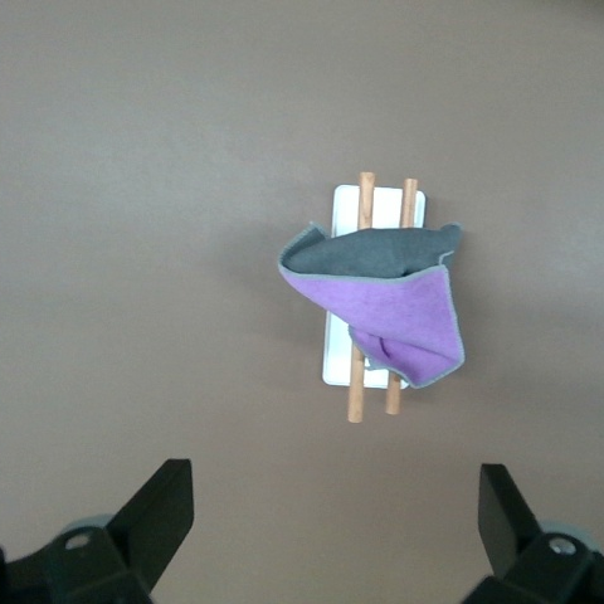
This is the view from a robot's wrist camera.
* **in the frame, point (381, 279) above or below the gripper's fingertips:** Above.
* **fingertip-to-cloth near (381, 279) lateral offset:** Right: 0.9 inches.
